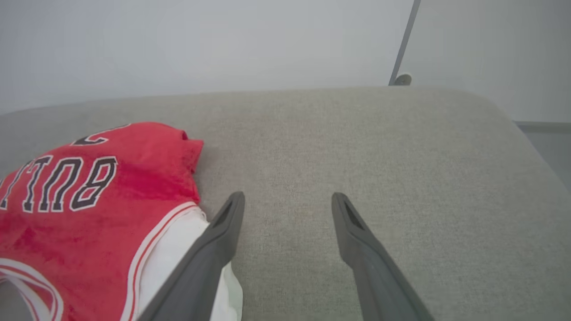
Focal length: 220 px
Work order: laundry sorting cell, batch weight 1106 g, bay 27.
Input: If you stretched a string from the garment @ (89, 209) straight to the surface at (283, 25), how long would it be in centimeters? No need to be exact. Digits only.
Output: 45
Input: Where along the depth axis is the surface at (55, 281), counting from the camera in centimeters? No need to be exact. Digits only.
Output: 19
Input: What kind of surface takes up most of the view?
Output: It is a flat, plain greyish surface with a rounded corner at the back right.
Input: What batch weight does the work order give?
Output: 1106 g
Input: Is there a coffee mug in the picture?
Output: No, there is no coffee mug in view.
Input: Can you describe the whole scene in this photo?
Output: A red and white jersey-like garment with dark, white-edged lettering lies on the left side of a plain greyish surface. Two dark gripper fingers reach in from the bottom, and a pale wall or panel stands behind the surface.
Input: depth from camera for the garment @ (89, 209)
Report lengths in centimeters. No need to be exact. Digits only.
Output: 21
